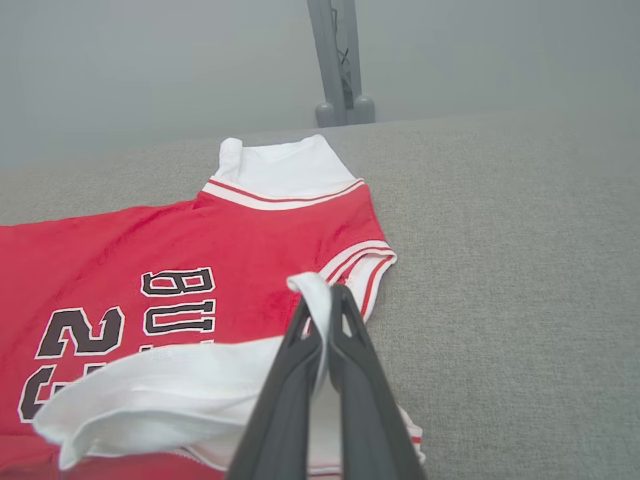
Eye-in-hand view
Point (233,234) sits 283 millimeters from the camera.
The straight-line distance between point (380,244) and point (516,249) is 99 millimeters.
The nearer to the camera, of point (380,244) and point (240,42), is point (380,244).
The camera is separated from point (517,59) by 553 millimeters.
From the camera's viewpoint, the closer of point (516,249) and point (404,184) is point (516,249).
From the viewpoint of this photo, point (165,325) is 241 millimeters away.
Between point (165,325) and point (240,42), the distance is 511 millimeters.
